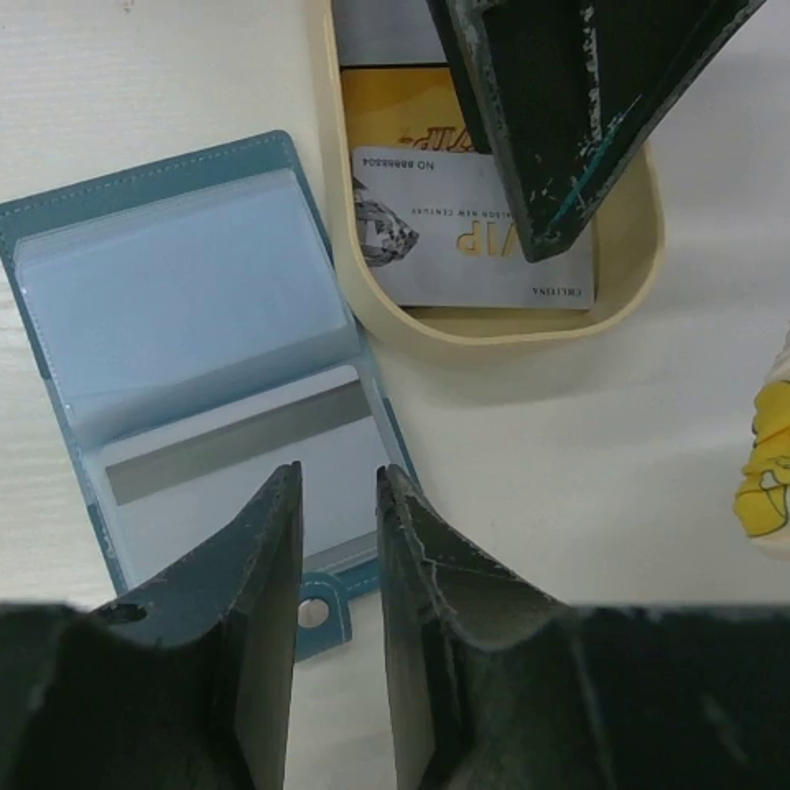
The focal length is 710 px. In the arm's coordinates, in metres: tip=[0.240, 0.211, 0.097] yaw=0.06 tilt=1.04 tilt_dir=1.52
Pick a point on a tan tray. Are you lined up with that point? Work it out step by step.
Tan tray: pixel (423, 329)
Going straight down, the gripper lands at: (294, 486)
Error right in the picture ≈ 0.037 m
Error up in the picture ≈ 0.047 m
Picture right, in the arm's axes = (cos(yaw), sin(yaw)) = (cos(0.06), sin(0.06)) = (0.998, 0.060)
Picture up, in the arm's axes = (-sin(yaw), cos(yaw)) = (-0.060, 0.998)
Move = error right · picture right + error up · picture up = 0.037 · (0.998, 0.060) + 0.047 · (-0.060, 0.998) = (0.034, 0.049) m
New position = tip + move = (0.240, 0.211) + (0.034, 0.049) = (0.274, 0.260) m
Distance to move = √(0.034² + 0.049²) = 0.060 m
Lined up (within 0.02 m)? 0.060 ≥ 0.02, so no
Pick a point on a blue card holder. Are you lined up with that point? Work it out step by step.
Blue card holder: pixel (206, 357)
Going straight down, the gripper lands at: (294, 486)
Error right in the picture ≈ -0.030 m
Error up in the picture ≈ 0.041 m
Picture right, in the arm's axes = (cos(yaw), sin(yaw)) = (cos(0.06), sin(0.06)) = (0.998, 0.060)
Picture up, in the arm's axes = (-sin(yaw), cos(yaw)) = (-0.060, 0.998)
Move = error right · picture right + error up · picture up = -0.030 · (0.998, 0.060) + 0.041 · (-0.060, 0.998) = (-0.032, 0.039) m
New position = tip + move = (0.240, 0.211) + (-0.032, 0.039) = (0.208, 0.250) m
Distance to move = √((-0.032)² + 0.039²) = 0.050 m
Lined up (within 0.02 m)? 0.050 ≥ 0.02, so no
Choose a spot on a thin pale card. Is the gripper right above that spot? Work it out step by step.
Thin pale card: pixel (438, 234)
Going straight down, the gripper lands at: (294, 486)
Error right in the picture ≈ 0.048 m
Error up in the picture ≈ 0.086 m
Picture right, in the arm's axes = (cos(yaw), sin(yaw)) = (cos(0.06), sin(0.06)) = (0.998, 0.060)
Picture up, in the arm's axes = (-sin(yaw), cos(yaw)) = (-0.060, 0.998)
Move = error right · picture right + error up · picture up = 0.048 · (0.998, 0.060) + 0.086 · (-0.060, 0.998) = (0.043, 0.089) m
New position = tip + move = (0.240, 0.211) + (0.043, 0.089) = (0.283, 0.300) m
Distance to move = √(0.043² + 0.089²) = 0.099 m
Lined up (within 0.02 m)? 0.099 ≥ 0.02, so no
